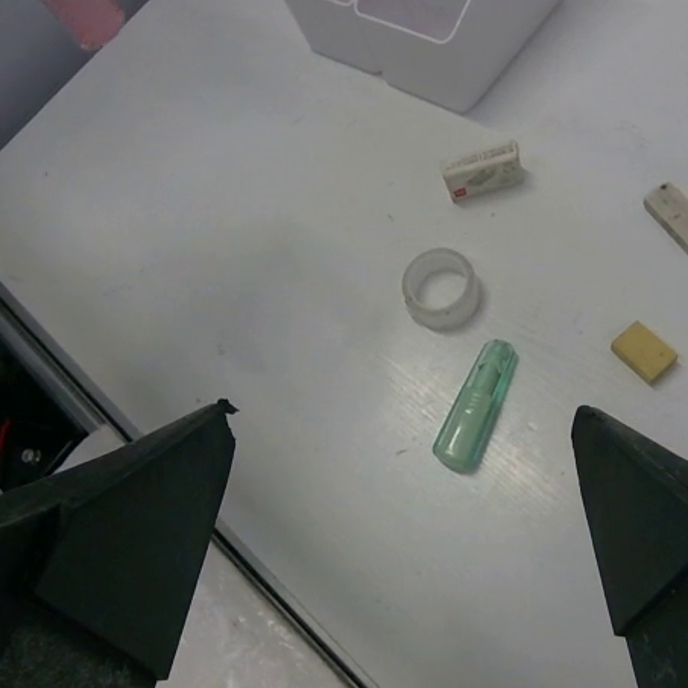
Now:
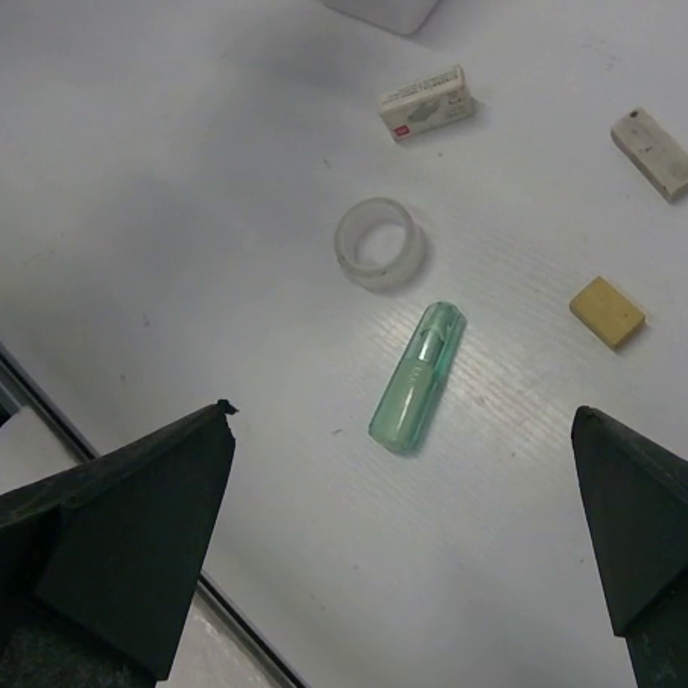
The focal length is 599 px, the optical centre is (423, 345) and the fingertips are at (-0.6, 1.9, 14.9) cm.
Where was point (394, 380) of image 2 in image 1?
[455, 407]
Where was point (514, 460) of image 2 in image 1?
[563, 478]
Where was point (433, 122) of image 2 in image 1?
[488, 186]
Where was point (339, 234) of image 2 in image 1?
[406, 279]
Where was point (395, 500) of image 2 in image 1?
[455, 513]
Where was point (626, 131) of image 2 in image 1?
[657, 200]
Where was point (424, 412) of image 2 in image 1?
[483, 435]
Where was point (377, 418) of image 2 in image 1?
[440, 440]
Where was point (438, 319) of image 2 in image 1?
[495, 354]
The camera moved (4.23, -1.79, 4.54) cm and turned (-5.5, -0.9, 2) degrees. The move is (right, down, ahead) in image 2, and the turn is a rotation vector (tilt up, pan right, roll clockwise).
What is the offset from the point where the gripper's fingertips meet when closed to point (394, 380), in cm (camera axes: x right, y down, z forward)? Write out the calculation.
In image 1: (455, 407)
Lens distortion: small
Corrected for the turn = (455, 407) rotated by (5.5, 0.9, -2) degrees = (465, 348)
Disparity in x = 465 - 394 = 71 px
Pixels from centre = 465 - 423 = 42 px
Depth = (focal length · move right - pixels from centre · move ahead) / disparity = (599 · 4.23 - 42 · 4.54) / 71 = (2533.77 - 190.68) / 71 = 2343.09 / 71 = 33.0 cm
Right of the camera = (x - centre x) · depth / focal length = (394 - 423) · 33.0 / 599 = -1.6 cm
Down from the camera = (y - centre y) · depth / focal length = (380 - 345) · 33.0 / 599 = 1.9 cm
From the fingertips = (right, down, depth) - fingertips = (-1.6, 1.9, 33.0) - (-0.6, 1.9, 14.9) = (-1.0, 0.0, 18.1) cm
Would the fingertips close on that exact spot? no
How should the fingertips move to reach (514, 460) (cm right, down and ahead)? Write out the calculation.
In image 1: (563, 478)
Lens distortion: small
Corrected for the turn = (563, 478) rotated by (5.5, 0.9, -2) degrees = (574, 414)
Disparity in x = 574 - 514 = 60 px
Pixels from centre = 574 - 423 = 151 px
Depth = (focal length · move right - pixels from centre · move ahead) / disparity = (599 · 4.23 - 151 · 4.54) / 60 = (2533.77 - 685.54) / 60 = 1848.23 / 60 = 30.8 cm
Right of the camera = (x - centre x) · depth / focal length = (514 - 423) · 30.8 / 599 = 4.7 cm
Down from the camera = (y - centre y) · depth / focal length = (460 - 345) · 30.8 / 599 = 5.9 cm
From the fingertips = (right, down, depth) - fingertips = (4.7, 5.9, 30.8) - (-0.6, 1.9, 14.9) = (5.3, 4.0, 15.9) cm
Would the fingertips close on that exact spot? no
